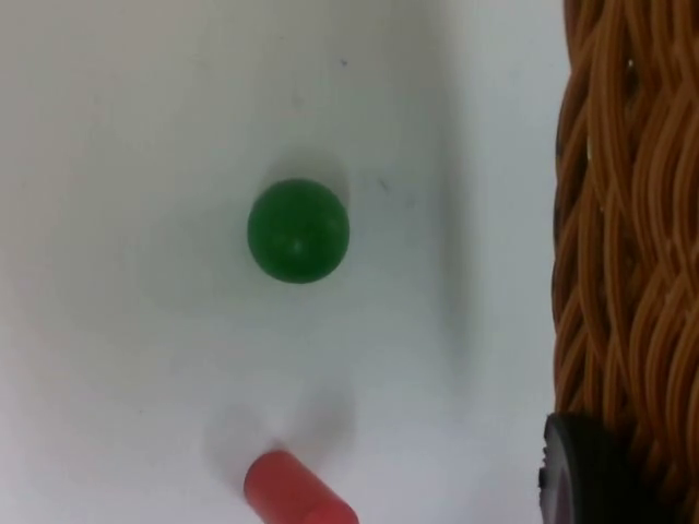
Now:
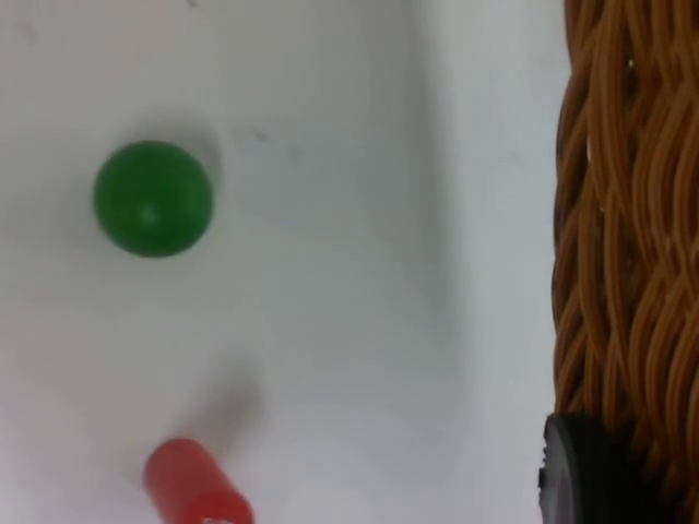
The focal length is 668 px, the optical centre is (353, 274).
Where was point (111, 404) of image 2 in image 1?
[226, 411]
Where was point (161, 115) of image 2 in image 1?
[303, 155]
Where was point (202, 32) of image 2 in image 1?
[347, 86]
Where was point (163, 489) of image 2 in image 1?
[271, 496]
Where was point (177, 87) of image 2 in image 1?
[320, 132]
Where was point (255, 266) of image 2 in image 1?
[362, 300]
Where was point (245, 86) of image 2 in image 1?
[375, 137]
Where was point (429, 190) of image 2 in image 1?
[520, 249]
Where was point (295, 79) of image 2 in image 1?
[418, 135]
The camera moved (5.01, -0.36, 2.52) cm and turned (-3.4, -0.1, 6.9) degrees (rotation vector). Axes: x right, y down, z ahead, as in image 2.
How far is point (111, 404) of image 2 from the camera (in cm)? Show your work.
Same point in image 1: (226, 411)
Lens distortion: small
With the camera's turn undone = (226, 411) rotated by (3.4, 0.1, -6.9) degrees = (243, 384)
Disparity in x = 243 - 111 = 132 px
Pixels from centre = 243 - 353 = -110 px
Depth = (focal length · move right - pixels from centre · move ahead) / disparity = (668 · 5.01 - (-110) · 2.52) / 132 = (3346.68 - (-277.2)) / 132 = 3623.88 / 132 = 27.5 cm
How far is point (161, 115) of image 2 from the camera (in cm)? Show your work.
Same point in image 1: (303, 155)
Lens distortion: small
With the camera's turn undone = (303, 155) rotated by (3.4, 0.1, -6.9) degrees = (287, 121)
Disparity in x = 287 - 161 = 126 px
Pixels from centre = 287 - 353 = -66 px
Depth = (focal length · move right - pixels from centre · move ahead) / disparity = (668 · 5.01 - (-66) · 2.52) / 126 = (3346.68 - (-166.32)) / 126 = 3513 / 126 = 27.9 cm
